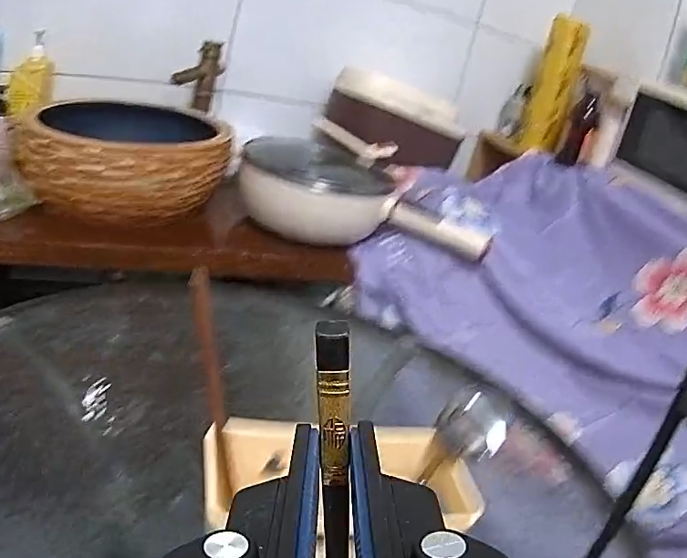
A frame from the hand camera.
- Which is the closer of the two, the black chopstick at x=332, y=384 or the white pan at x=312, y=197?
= black chopstick
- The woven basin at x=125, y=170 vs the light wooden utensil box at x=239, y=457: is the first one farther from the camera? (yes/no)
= yes
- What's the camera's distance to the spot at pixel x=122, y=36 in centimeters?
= 104
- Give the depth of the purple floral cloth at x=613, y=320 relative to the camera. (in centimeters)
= 93
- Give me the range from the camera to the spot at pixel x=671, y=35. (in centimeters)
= 107
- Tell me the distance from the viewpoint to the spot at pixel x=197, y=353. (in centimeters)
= 62
